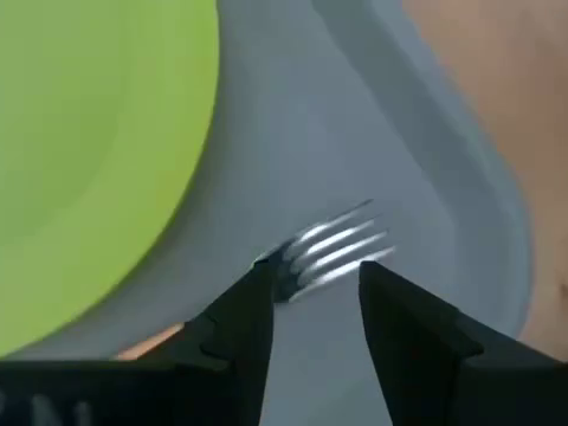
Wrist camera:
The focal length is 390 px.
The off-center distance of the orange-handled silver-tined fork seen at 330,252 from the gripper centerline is eight millimetres to the right.
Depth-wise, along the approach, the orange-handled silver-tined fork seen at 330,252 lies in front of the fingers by fifty millimetres.
